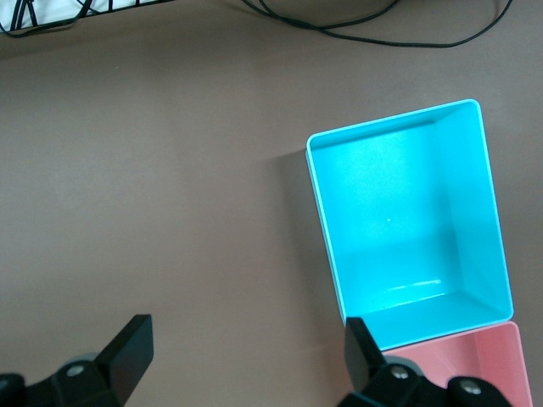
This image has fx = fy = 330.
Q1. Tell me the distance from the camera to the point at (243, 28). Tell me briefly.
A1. Around 523 millimetres.

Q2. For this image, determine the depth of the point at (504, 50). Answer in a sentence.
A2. I'd say 535 millimetres.

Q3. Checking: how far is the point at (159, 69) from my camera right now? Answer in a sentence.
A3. That's 524 millimetres.

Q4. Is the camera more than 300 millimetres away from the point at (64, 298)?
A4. yes

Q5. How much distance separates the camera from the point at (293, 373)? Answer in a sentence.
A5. It's 573 millimetres away.

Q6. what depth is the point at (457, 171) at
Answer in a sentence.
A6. That's 511 millimetres.

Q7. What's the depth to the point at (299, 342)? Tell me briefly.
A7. 568 millimetres.

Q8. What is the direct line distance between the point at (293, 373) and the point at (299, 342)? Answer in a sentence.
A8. It comes to 59 millimetres.

